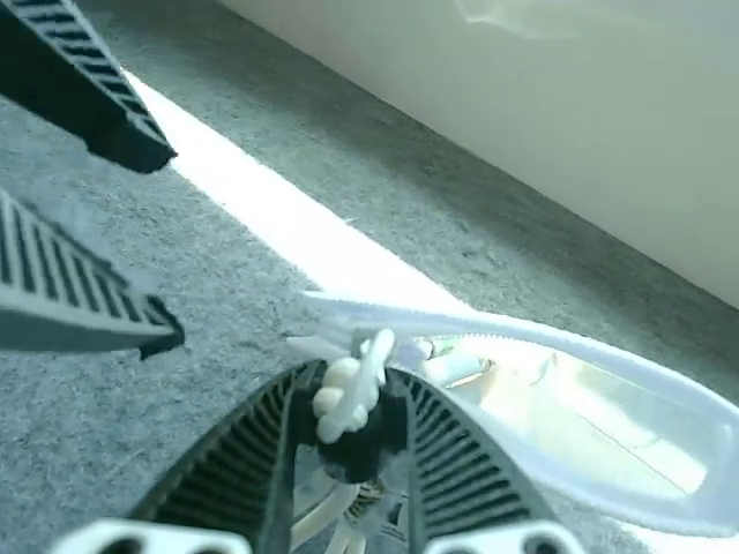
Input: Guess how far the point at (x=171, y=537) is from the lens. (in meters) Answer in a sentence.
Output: Along the camera's viewing axis, the point at (x=171, y=537) is 0.069 m out.
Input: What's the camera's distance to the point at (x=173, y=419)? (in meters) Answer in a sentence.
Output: Looking through the camera, the point at (x=173, y=419) is about 0.257 m away.
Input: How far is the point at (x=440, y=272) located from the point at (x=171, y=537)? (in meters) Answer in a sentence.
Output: The estimated distance from the point at (x=171, y=537) to the point at (x=440, y=272) is 0.320 m.
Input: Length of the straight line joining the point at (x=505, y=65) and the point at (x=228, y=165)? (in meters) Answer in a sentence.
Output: The estimated distance from the point at (x=228, y=165) to the point at (x=505, y=65) is 0.251 m.
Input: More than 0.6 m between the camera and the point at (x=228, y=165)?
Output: no
